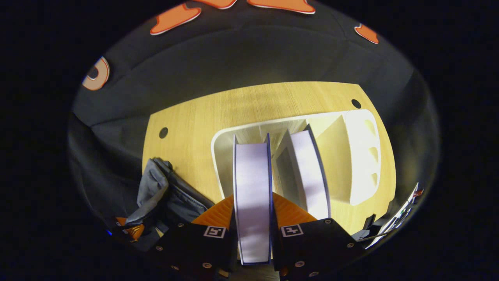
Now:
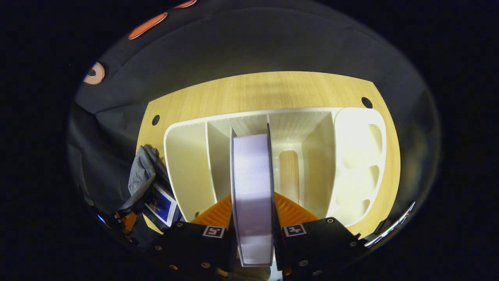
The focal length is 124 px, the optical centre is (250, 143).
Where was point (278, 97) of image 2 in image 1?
[287, 106]
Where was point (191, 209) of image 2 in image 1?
hidden
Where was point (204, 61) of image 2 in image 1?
[220, 72]
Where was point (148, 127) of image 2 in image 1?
[154, 140]
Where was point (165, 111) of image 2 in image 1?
[174, 123]
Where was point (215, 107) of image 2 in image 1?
[231, 117]
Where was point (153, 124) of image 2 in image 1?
[161, 137]
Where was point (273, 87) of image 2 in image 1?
[281, 97]
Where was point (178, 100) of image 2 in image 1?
[187, 112]
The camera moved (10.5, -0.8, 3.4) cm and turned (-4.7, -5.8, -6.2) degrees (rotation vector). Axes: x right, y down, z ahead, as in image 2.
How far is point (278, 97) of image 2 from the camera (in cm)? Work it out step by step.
In image 1: (287, 106)
Lens distortion: too large to triangulate
Estimated depth ≈ 34.9 cm
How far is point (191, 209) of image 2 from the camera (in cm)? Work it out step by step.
In image 1: hidden, so can't triangulate
Estimated depth ≈ 21.1 cm
